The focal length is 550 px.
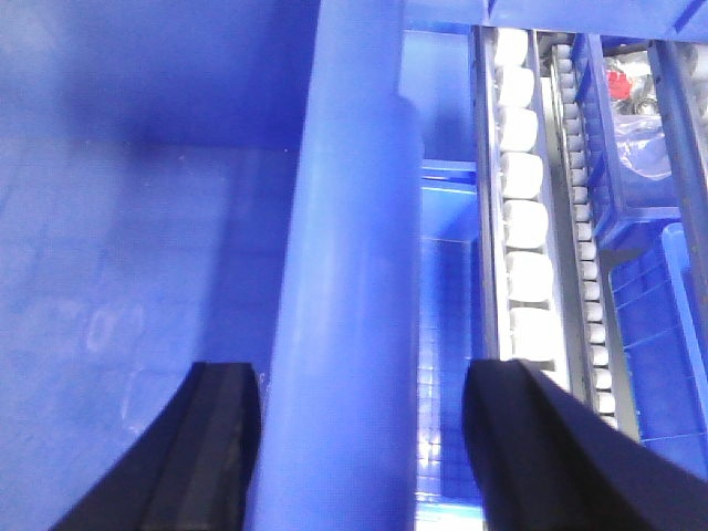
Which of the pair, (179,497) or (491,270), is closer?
(179,497)

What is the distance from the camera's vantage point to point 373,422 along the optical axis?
113mm

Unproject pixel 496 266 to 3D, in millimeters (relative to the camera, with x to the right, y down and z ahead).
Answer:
(89, 10, 331)

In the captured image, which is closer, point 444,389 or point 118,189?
point 118,189

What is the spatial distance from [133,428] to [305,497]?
0.178m

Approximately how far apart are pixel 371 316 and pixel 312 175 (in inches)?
1.63

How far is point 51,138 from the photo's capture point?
0.314 meters

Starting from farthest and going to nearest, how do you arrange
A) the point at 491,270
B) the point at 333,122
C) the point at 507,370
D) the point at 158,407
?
the point at 491,270 → the point at 158,407 → the point at 333,122 → the point at 507,370

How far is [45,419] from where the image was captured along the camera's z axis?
259mm

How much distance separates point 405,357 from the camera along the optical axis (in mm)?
120

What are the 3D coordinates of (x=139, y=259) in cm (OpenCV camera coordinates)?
(-10.8, 0.5, 28.5)

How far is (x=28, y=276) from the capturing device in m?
0.287

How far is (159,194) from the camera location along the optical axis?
11.90 inches

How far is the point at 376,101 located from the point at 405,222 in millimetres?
39

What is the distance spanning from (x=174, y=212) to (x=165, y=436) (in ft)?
0.743

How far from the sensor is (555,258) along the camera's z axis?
1.100 feet

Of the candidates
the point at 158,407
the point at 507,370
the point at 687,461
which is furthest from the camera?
the point at 687,461

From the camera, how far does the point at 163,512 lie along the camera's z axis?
7.1 centimetres

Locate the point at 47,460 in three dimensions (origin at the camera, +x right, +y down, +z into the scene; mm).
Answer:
(-138, 97, 253)

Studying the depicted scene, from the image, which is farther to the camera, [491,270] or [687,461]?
[687,461]

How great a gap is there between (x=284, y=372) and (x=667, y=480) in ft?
0.240

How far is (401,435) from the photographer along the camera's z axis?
0.370 ft

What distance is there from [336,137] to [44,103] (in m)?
0.206
